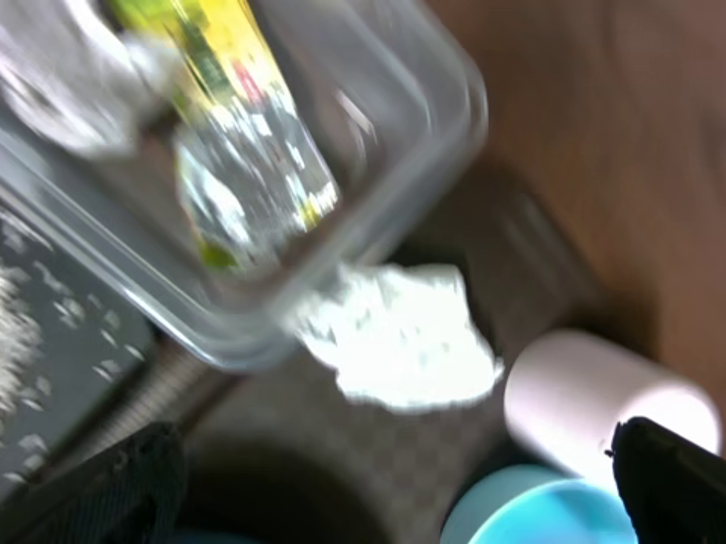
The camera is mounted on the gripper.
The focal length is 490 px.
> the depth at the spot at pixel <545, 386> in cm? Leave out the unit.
24.8
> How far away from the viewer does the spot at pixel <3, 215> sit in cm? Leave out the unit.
22.7
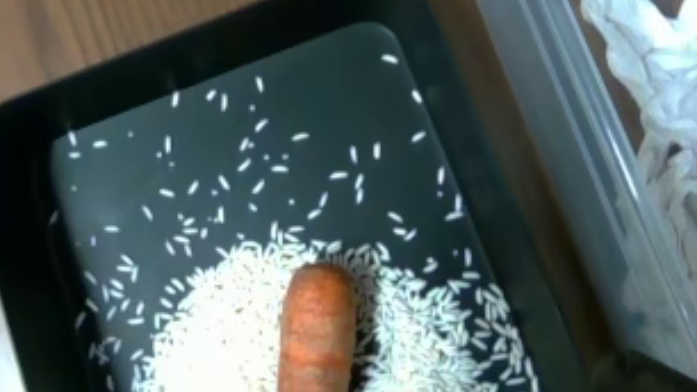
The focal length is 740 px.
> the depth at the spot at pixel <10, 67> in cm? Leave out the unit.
31.1
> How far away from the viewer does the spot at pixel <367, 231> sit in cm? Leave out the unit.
30.3
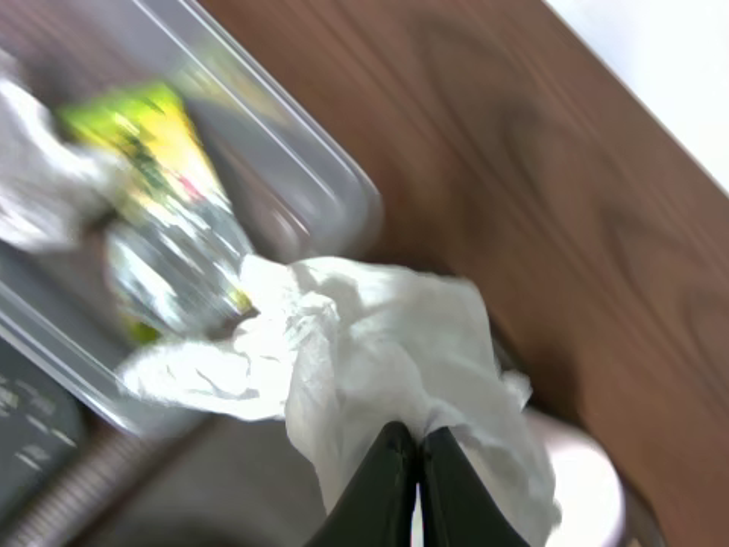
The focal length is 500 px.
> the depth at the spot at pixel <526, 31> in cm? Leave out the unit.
35.7
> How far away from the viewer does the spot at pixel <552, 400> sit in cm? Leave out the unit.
31.6
